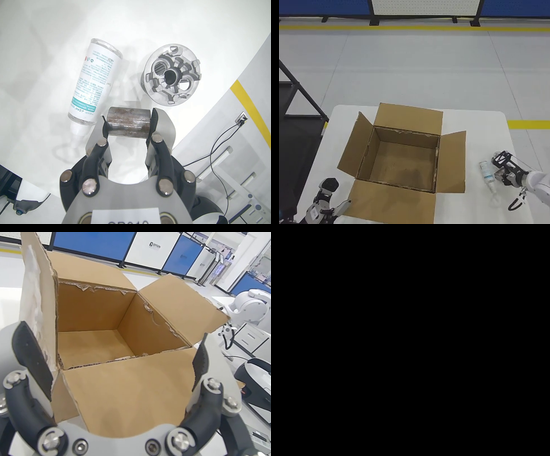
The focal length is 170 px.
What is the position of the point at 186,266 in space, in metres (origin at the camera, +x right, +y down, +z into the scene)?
(1.403, -2.106, 4.673)

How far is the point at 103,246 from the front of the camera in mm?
2801

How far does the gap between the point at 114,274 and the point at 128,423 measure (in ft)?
1.459

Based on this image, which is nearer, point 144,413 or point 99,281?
point 144,413

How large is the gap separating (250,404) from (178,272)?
3.827 m

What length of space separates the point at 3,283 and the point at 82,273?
4.922 ft

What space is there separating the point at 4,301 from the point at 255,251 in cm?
581.8

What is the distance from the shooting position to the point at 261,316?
1.834 ft

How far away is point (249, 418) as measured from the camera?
1725 millimetres

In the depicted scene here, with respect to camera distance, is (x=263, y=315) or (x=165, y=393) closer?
(x=165, y=393)

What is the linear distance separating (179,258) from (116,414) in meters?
4.797

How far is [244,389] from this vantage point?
5.835ft

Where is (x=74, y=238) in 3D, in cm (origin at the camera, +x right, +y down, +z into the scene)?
(-91.9, -160.3, 238.2)

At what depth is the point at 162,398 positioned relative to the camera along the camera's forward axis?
229 millimetres

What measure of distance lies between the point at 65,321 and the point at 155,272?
4.229 meters

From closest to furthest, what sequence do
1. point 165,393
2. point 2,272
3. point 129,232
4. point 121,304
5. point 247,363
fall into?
point 165,393, point 121,304, point 2,272, point 247,363, point 129,232

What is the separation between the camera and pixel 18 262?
173.8 cm

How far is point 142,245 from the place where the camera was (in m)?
3.340

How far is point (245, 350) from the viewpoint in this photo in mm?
2879

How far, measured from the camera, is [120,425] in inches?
7.05

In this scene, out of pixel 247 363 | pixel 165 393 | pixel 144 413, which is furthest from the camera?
pixel 247 363

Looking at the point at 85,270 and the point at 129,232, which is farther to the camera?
the point at 129,232

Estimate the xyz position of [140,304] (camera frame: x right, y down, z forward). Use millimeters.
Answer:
(14, -114, 489)
